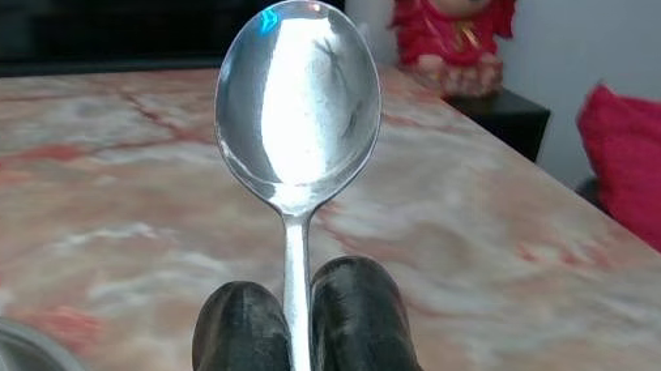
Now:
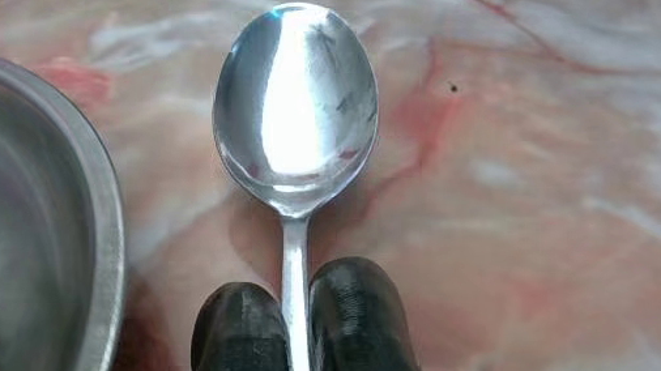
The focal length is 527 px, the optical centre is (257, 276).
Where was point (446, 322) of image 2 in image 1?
out of view
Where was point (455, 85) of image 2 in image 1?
hidden
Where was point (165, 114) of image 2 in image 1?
[138, 352]
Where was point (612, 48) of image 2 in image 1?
[446, 299]
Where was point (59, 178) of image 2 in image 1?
out of view
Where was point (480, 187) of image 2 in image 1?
out of view
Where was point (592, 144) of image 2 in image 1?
[429, 370]
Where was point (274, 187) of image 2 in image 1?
moved
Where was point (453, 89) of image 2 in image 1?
hidden
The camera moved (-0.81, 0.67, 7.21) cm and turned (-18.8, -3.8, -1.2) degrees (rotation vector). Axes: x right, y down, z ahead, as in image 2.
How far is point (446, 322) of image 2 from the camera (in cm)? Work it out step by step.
Same point in image 1: out of view, so can't triangulate
Estimated depth ≈ 11.9 cm
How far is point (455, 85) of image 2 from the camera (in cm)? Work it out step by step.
Same point in image 1: hidden, so can't triangulate
Estimated depth ≈ 17.6 cm
